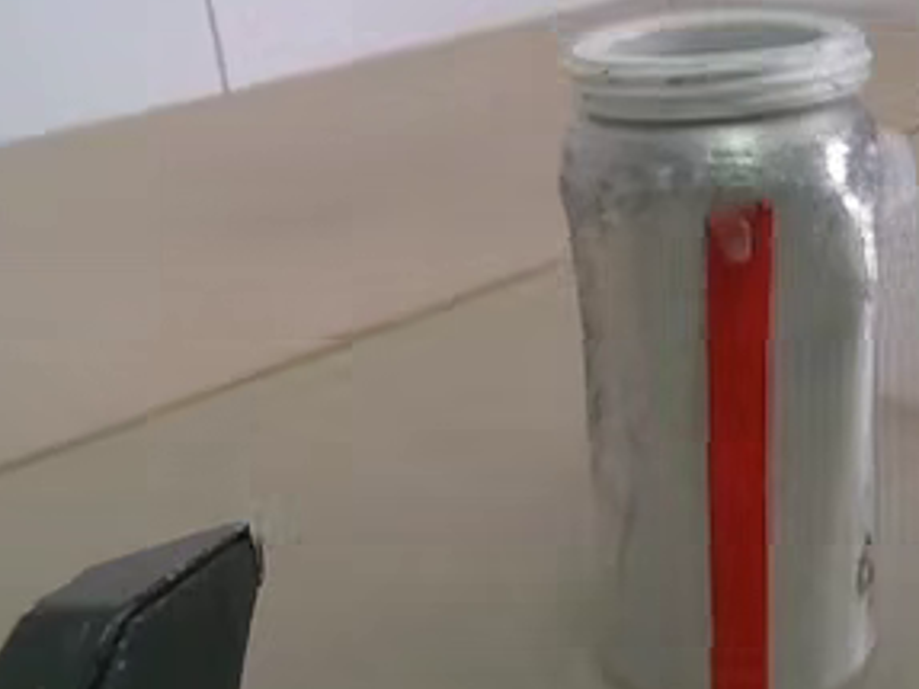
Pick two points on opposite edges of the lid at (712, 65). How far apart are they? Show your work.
Actual size ~ 4.3 cm
Edges: (568, 65), (869, 65)
Apparent size = 869 - 568 = 301 px
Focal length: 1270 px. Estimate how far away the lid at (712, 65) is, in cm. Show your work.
Depth = focal length * actual size / apparent size = 1270 * 4.3 / 301 = 18.1 cm
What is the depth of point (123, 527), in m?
0.287
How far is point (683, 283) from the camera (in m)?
0.180
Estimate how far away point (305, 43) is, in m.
0.779
